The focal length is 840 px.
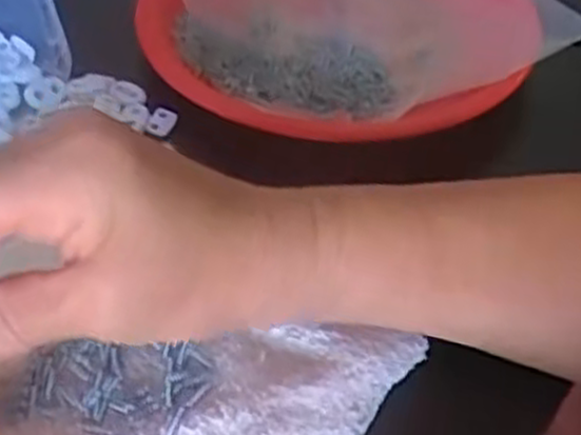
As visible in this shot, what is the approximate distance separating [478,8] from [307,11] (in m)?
0.108

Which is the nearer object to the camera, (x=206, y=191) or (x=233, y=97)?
(x=206, y=191)

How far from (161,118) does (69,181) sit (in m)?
0.215

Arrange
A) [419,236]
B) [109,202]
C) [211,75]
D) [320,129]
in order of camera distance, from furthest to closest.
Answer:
[211,75]
[320,129]
[419,236]
[109,202]

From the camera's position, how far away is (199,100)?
1.443 feet

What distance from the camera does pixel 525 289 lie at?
0.307 metres

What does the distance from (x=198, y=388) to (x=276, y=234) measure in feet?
0.273

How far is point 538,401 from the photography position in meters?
0.341

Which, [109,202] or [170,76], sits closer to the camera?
[109,202]

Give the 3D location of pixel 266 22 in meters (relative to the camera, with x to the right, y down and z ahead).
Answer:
(-0.015, -0.117, 0.500)

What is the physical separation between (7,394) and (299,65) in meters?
0.242

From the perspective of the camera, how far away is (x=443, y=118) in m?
0.428

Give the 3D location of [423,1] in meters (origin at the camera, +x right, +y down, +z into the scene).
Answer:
(0.087, -0.141, 0.539)

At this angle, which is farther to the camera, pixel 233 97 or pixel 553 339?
pixel 233 97

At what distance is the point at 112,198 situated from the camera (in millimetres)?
243

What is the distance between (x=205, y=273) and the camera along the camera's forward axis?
0.842ft

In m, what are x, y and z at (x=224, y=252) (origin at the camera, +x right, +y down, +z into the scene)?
(-0.020, 0.010, 0.258)

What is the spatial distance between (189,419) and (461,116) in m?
0.215

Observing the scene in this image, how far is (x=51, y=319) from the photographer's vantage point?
256mm

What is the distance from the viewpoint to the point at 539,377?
0.337 metres

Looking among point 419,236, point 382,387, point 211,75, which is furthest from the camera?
point 211,75

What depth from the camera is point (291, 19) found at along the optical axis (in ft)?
1.649

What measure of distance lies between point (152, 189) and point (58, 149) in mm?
29
